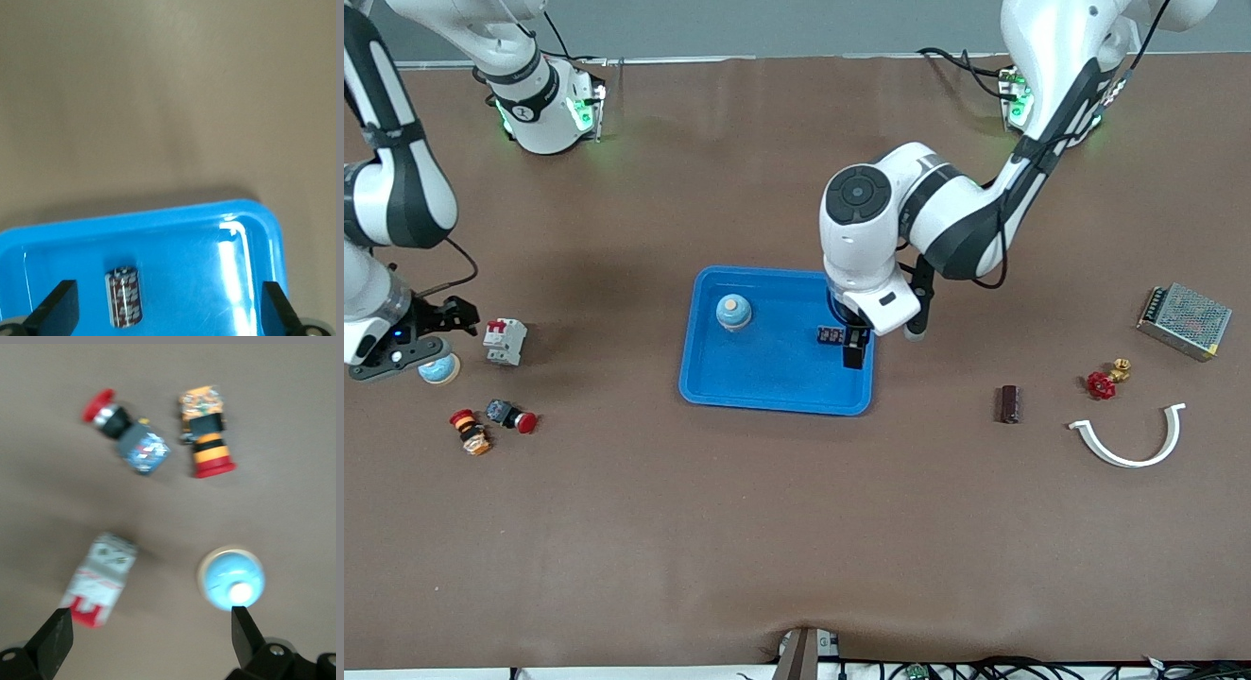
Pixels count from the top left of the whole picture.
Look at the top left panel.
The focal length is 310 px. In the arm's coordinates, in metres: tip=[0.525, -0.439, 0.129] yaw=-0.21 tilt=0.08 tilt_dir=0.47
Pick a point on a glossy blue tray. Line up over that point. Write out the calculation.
Glossy blue tray: at (250, 226)
Going straight down, the gripper lands at: (170, 240)
Error right in the picture: about 0.075 m
Error up in the picture: about 0.013 m
Picture right, in the arm's axes = (cos(yaw), sin(yaw)) = (cos(-0.21), sin(-0.21)) = (0.978, -0.208)
Picture up, in the arm's axes = (-sin(yaw), cos(yaw)) = (0.208, 0.978)
Move = error right * picture right + error up * picture up = 0.075 * (0.978, -0.208) + 0.013 * (0.208, 0.978) = (0.076, -0.003) m
New position = tip + move = (0.525, -0.439) + (0.076, -0.003) = (0.601, -0.442) m
Distance to move = sqrt(0.076^2 + (-0.003)^2) = 0.076 m
Lined up already (within 0.02 m)? 0.076 >= 0.02, so no
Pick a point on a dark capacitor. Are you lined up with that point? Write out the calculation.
Dark capacitor: at (124, 297)
Going straight down, the gripper lands at: (170, 240)
Error right in the picture: about -0.041 m
Error up in the picture: about -0.042 m
Picture right, in the arm's axes = (cos(yaw), sin(yaw)) = (cos(-0.21), sin(-0.21)) = (0.978, -0.208)
Picture up, in the arm's axes = (-sin(yaw), cos(yaw)) = (0.208, 0.978)
Move = error right * picture right + error up * picture up = -0.041 * (0.978, -0.208) + (-0.042) * (0.208, 0.978) = (-0.049, -0.033) m
New position = tip + move = (0.525, -0.439) + (-0.049, -0.033) = (0.476, -0.472) m
Distance to move = sqrt((-0.049)^2 + (-0.033)^2) = 0.059 m
Lined up (within 0.02 m)? 0.059 >= 0.02, so no
